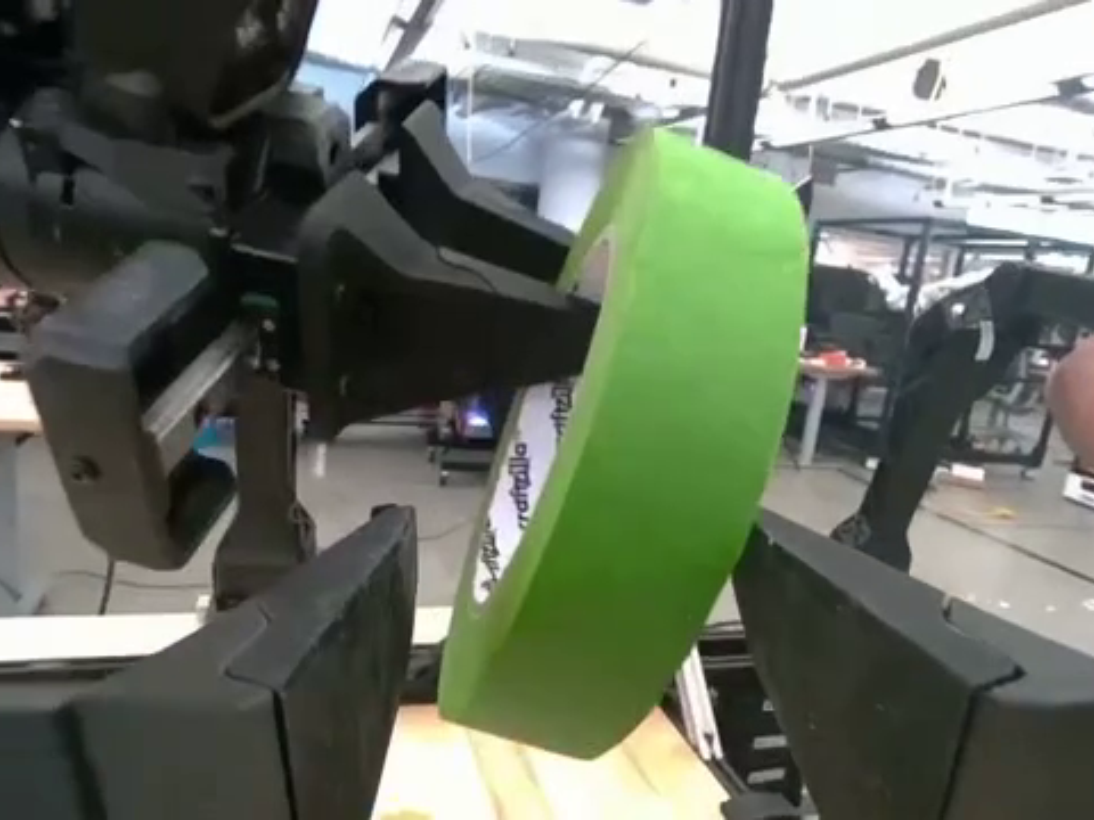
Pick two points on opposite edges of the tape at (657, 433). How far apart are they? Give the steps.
True size ~ 9.4 cm
Edge pixels: (544, 745), (739, 161)
Apparent size = sqrt((739 - 544)**2 + (745 - 161)**2) = 616 px
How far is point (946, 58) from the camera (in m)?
4.57
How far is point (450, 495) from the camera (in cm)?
393.6
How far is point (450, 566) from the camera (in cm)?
309.9
